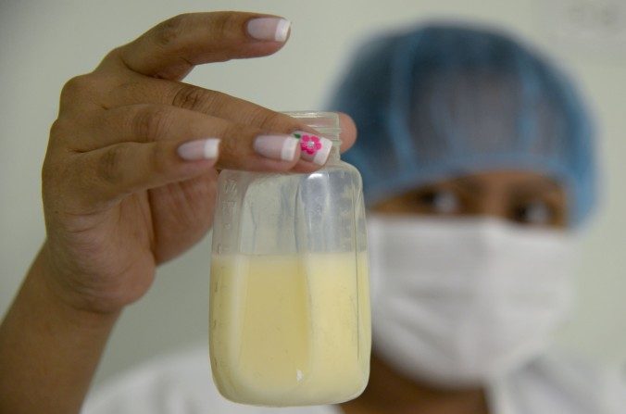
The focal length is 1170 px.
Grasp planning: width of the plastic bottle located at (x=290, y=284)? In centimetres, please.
6.9
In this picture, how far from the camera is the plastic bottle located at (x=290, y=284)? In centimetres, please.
50.6
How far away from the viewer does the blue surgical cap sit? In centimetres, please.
92.4
